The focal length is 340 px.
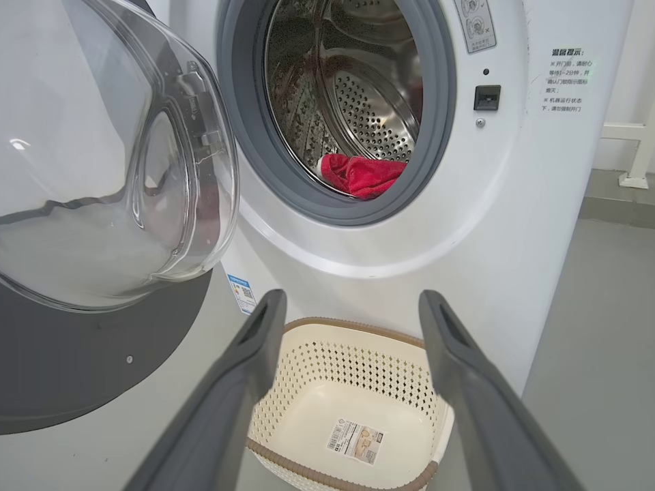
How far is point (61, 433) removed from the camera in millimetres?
598

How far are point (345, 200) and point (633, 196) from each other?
945 millimetres

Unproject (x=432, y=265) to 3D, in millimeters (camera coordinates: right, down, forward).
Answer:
(130, 26, 409)

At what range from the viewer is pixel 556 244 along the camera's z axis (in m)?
0.317

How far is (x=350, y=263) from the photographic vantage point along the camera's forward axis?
0.513 metres

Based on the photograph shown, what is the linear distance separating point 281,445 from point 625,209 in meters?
1.091

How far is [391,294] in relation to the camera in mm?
474

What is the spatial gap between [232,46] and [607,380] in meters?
0.777

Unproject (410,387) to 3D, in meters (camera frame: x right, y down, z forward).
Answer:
(0.133, 0.230, 0.519)

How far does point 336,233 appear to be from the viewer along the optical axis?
19.89 inches

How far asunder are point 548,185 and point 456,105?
11.6 centimetres

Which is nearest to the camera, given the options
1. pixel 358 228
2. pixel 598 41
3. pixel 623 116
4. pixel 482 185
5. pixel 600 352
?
pixel 598 41

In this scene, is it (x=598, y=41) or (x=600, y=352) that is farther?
(x=600, y=352)

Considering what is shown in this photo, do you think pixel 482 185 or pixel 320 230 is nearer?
pixel 482 185

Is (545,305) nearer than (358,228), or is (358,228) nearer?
(545,305)

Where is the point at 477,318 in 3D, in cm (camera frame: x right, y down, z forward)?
(19.0, 9.3, 41.0)

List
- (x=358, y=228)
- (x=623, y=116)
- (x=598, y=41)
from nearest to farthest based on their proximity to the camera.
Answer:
(x=598, y=41) < (x=358, y=228) < (x=623, y=116)

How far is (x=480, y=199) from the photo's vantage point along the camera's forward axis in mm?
352

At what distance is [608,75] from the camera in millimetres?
243

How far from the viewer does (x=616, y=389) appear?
0.506m

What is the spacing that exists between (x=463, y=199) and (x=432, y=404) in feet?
1.057

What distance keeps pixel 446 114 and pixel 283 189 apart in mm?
272

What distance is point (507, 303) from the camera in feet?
1.241
